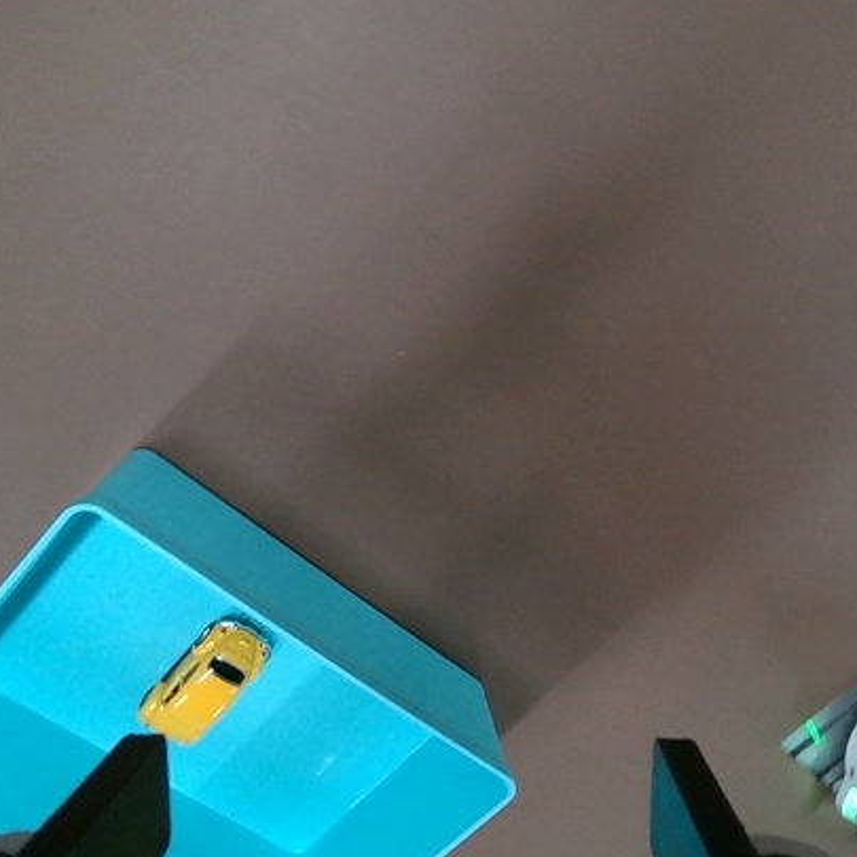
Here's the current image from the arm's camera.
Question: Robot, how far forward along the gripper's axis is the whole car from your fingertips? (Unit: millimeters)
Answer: About 359 millimetres

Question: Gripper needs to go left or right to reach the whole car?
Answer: Left

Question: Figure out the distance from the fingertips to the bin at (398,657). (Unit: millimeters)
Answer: About 378 millimetres

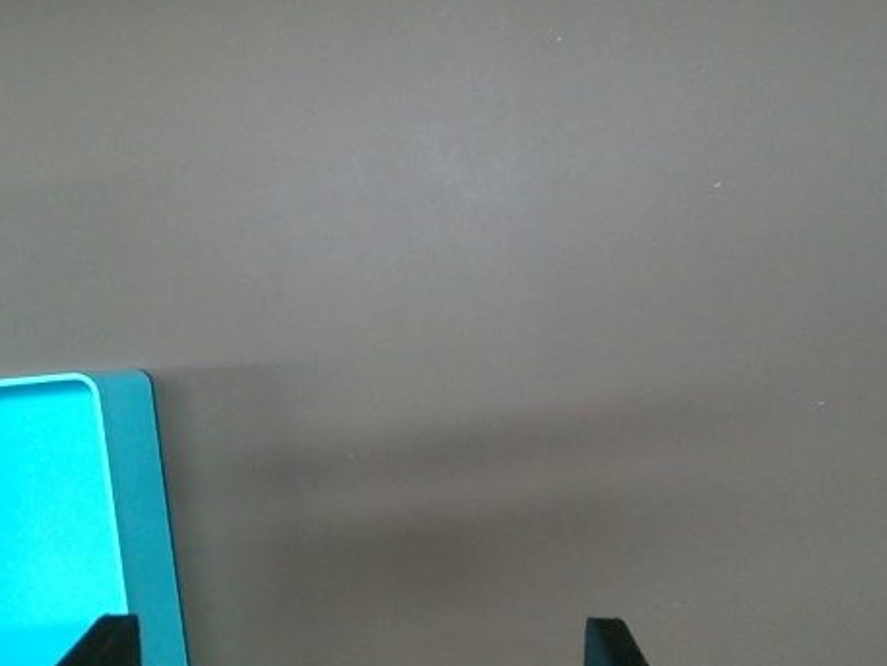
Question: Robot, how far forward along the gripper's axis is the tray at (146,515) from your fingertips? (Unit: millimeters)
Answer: About 354 millimetres

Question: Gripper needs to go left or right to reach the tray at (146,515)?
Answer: Left

